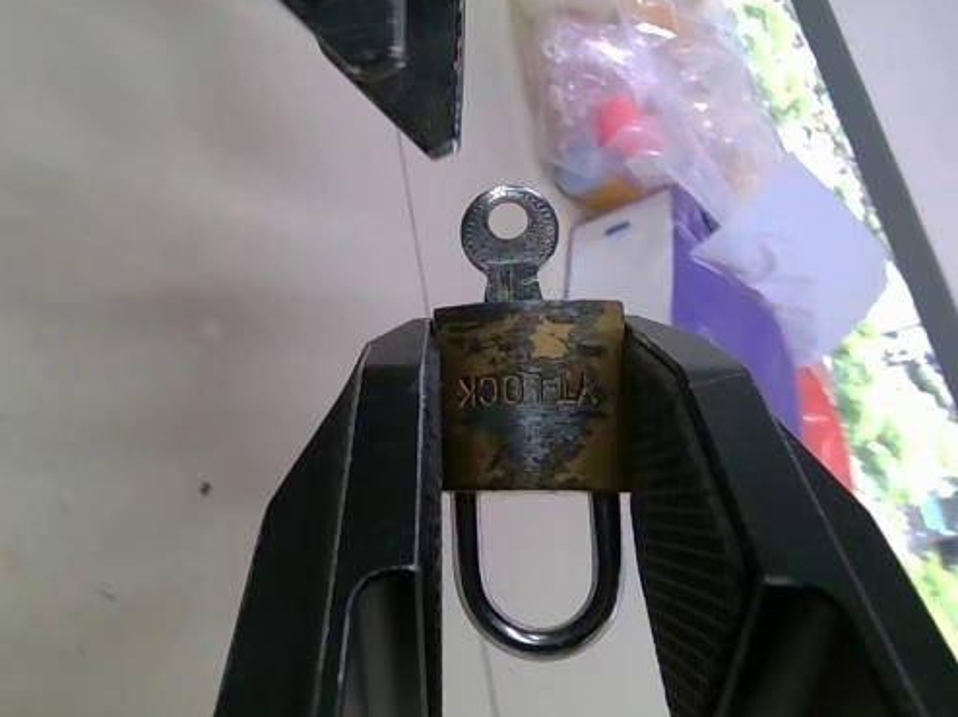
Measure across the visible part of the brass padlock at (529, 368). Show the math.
Physical size ≈ 2.2 cm
Opposite edges: (528, 301), (533, 489)
Size in the image = √((533 − 528)² + (489 − 301)²) = 188 px
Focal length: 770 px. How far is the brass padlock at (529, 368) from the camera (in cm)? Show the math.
Depth = focal length × physical size / size in the image = 770 × 2.2 / 188 = 9.0 cm
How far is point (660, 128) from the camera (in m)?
0.44
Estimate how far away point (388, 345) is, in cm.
9.0
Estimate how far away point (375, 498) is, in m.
0.07
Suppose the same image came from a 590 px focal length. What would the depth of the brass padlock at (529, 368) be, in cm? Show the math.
Depth = focal length × physical size / size in the image = 590 × 2.2 / 188 = 6.9 cm
